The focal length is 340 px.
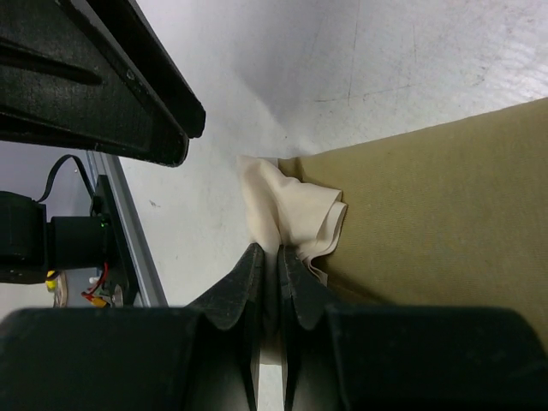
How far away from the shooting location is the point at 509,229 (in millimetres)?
87

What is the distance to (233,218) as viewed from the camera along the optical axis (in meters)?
0.205

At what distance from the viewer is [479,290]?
0.092 metres

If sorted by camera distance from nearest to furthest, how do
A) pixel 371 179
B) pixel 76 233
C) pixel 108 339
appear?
pixel 108 339 → pixel 371 179 → pixel 76 233

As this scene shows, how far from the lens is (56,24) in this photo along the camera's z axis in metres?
0.098

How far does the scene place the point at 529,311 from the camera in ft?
0.270

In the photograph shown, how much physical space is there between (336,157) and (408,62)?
0.139 ft

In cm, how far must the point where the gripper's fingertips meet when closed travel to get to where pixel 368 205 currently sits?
5.0

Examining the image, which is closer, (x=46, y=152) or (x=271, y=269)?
(x=271, y=269)

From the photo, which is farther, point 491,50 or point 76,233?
point 76,233

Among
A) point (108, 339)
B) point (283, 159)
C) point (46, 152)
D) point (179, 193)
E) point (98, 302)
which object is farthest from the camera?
point (46, 152)

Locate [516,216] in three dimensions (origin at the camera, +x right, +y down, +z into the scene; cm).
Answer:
(6.3, 0.3, 8.6)

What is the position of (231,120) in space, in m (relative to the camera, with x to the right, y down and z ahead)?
(-0.025, -0.052, 0.210)

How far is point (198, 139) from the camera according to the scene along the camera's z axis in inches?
9.71

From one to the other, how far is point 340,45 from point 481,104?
0.067 metres

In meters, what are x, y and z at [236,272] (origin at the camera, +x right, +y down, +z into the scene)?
(-0.011, 0.022, 0.107)

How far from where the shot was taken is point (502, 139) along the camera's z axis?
0.296ft

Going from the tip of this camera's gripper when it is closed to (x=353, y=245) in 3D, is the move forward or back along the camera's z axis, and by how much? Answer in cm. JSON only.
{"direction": "back", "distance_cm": 2.3}

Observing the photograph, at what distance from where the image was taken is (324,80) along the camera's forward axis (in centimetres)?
14.9

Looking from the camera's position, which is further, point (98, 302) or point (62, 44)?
point (98, 302)

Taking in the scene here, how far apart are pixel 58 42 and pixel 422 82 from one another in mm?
116

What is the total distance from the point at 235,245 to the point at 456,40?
0.482 feet

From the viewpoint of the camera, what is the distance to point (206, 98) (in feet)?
0.779

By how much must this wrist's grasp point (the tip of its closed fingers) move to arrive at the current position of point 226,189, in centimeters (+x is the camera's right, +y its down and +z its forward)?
(-2.6, -2.8, 6.3)

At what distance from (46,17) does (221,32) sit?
145mm

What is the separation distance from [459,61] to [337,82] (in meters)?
0.050

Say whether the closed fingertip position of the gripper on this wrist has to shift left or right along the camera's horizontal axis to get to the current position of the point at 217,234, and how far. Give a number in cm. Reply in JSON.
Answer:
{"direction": "left", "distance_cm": 3.3}
